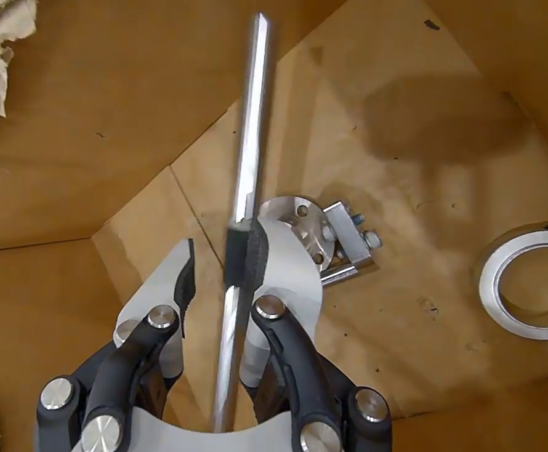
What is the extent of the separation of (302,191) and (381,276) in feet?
0.224

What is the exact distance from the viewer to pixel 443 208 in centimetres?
16.7

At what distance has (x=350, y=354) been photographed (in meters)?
0.187

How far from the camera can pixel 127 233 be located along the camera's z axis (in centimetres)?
24.0

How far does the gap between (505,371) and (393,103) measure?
0.504 ft

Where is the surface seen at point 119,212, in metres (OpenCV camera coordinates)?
(-0.137, -0.012, 0.241)

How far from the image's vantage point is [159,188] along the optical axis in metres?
0.224

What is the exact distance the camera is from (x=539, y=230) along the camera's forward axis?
5.88 inches

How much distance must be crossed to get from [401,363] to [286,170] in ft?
0.440

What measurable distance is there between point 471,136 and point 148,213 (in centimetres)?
21.7

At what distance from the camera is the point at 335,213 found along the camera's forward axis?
165mm

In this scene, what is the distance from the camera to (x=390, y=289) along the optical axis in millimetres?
178

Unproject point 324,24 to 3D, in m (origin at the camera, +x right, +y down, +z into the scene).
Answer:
(0.029, -0.118, 0.178)

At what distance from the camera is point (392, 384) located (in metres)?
0.180
